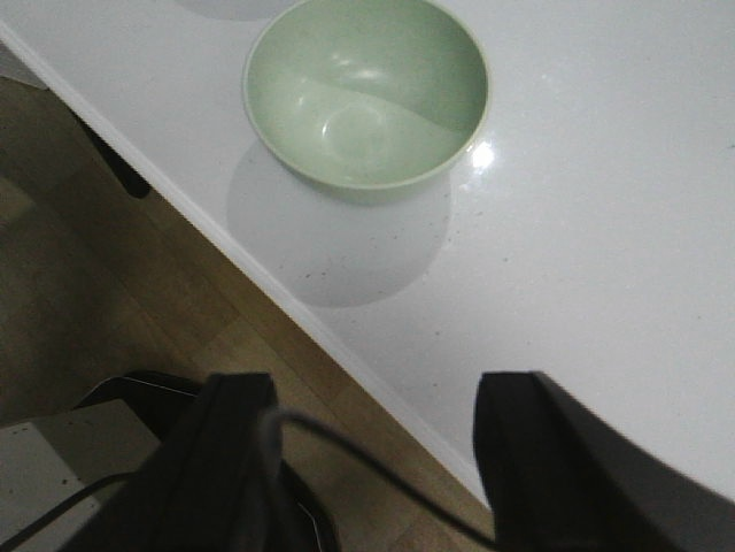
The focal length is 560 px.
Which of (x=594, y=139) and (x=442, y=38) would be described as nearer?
(x=442, y=38)

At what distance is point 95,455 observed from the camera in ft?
2.32

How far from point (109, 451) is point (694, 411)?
27.03 inches

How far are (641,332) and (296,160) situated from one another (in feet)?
0.71

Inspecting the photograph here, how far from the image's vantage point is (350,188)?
0.28 m

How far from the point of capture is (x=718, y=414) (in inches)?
11.75

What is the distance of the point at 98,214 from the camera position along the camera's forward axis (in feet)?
3.99

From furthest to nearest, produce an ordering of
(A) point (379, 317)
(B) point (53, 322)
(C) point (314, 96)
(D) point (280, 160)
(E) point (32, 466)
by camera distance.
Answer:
(B) point (53, 322)
(E) point (32, 466)
(C) point (314, 96)
(A) point (379, 317)
(D) point (280, 160)

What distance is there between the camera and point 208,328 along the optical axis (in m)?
1.13

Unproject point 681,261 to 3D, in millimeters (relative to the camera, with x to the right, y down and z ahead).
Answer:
(183, -1, 329)

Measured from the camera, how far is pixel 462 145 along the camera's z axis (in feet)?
0.97

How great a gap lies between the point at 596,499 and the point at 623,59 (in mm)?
376

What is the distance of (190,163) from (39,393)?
0.94m

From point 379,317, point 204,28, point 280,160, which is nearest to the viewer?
point 280,160

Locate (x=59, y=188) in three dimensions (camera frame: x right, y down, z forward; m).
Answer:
(-0.661, -0.162, 1.238)

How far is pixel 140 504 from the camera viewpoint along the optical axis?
75 mm

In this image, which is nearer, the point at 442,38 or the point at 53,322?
the point at 442,38

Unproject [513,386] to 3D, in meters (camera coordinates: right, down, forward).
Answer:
(0.027, 0.022, 0.102)

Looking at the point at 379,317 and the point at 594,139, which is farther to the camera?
the point at 594,139

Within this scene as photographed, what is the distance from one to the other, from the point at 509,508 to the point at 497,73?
0.34 metres

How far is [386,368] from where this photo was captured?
1.009 feet

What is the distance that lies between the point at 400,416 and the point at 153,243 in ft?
3.32

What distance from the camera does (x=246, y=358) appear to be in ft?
3.62
